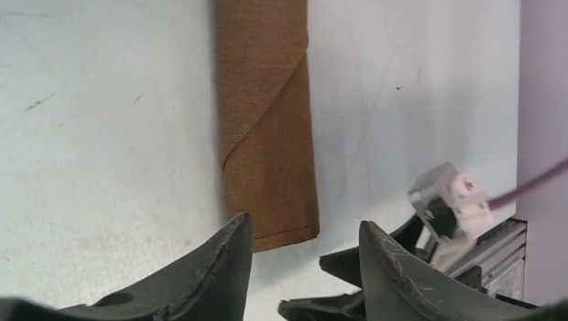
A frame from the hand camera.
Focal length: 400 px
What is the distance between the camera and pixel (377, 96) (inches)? I'd say 17.4 inches.
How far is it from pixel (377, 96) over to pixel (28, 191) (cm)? My estimate is 33.7 centimetres.
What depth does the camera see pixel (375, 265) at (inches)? Estimated at 4.3 inches.
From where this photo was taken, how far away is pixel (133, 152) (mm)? Around 280 millimetres.
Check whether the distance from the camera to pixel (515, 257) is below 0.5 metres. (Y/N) N
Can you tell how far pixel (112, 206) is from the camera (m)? 0.273 metres.
